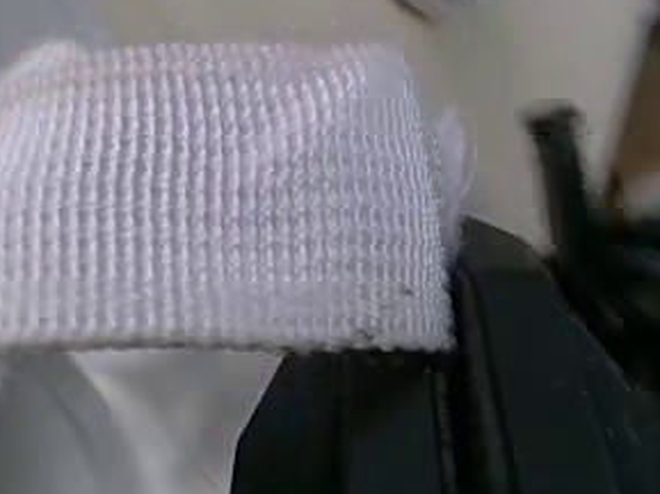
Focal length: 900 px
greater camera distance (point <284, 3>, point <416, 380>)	point <284, 3>
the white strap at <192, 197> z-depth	63mm
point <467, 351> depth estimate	71mm
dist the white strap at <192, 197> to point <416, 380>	22mm
